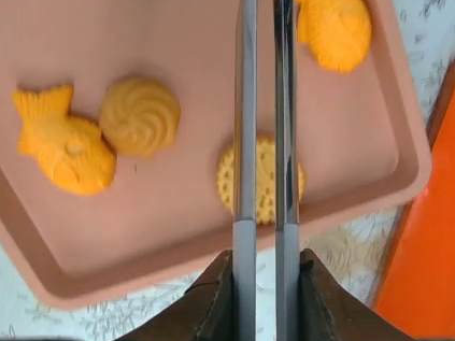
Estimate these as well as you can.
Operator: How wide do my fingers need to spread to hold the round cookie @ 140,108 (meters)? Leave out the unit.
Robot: 0.038
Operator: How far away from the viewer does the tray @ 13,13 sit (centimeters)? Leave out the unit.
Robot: 22.7
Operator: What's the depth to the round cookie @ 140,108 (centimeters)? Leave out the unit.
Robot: 23.1
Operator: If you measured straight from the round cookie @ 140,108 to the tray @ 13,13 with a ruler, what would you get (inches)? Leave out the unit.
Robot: 3.0
